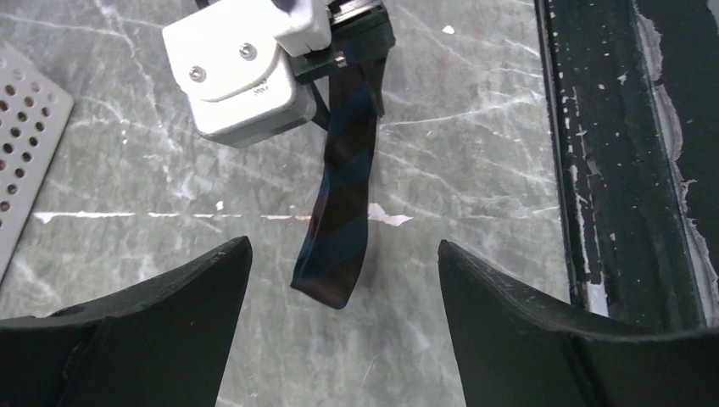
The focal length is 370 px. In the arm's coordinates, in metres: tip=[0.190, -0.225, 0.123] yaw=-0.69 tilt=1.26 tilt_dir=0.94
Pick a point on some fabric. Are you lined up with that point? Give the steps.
Fabric: at (331, 259)
Going straight down, the gripper lands at: (378, 288)
Offset right in the image ≈ -0.023 m
Offset up in the image ≈ 0.012 m
Image right, in the arm's axes = (cos(yaw), sin(yaw)) = (cos(-0.69), sin(-0.69)) = (0.771, -0.637)
Image up, in the arm's axes = (-sin(yaw), cos(yaw)) = (0.637, 0.771)
Move = offset right × image right + offset up × image up = -0.023 × (0.771, -0.637) + 0.012 × (0.637, 0.771) = (-0.010, 0.024) m
Goal = tip + move = (0.190, -0.225) + (-0.010, 0.024) = (0.180, -0.201) m
Distance to move = √((-0.010)² + 0.024²) = 0.026 m
Lined up (within 0.02 m)? 0.026 ≥ 0.02, so no
